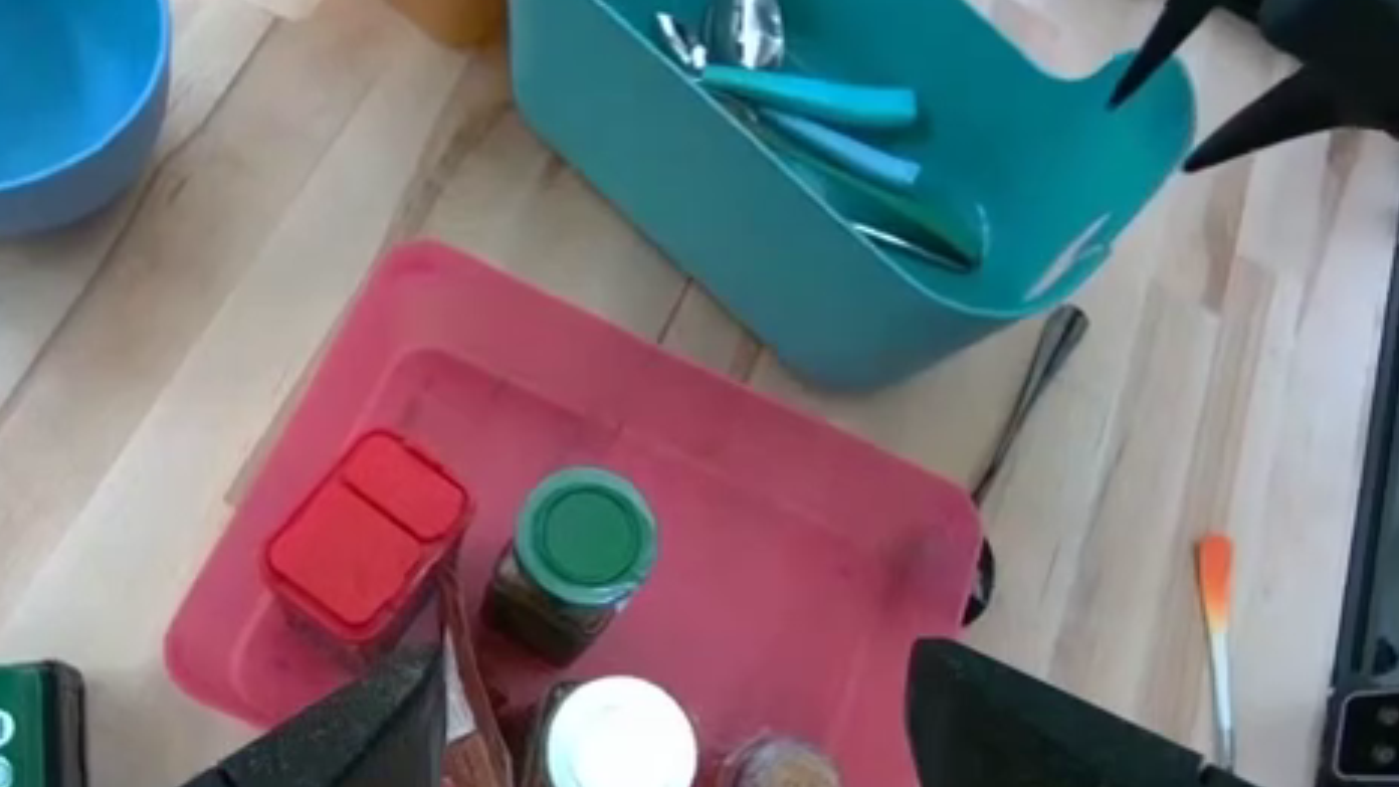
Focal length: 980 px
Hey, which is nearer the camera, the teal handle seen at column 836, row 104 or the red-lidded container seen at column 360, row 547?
red-lidded container

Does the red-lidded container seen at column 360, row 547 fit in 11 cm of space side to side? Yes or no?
yes

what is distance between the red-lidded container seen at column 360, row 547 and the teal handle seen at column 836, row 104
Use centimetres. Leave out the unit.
32.3

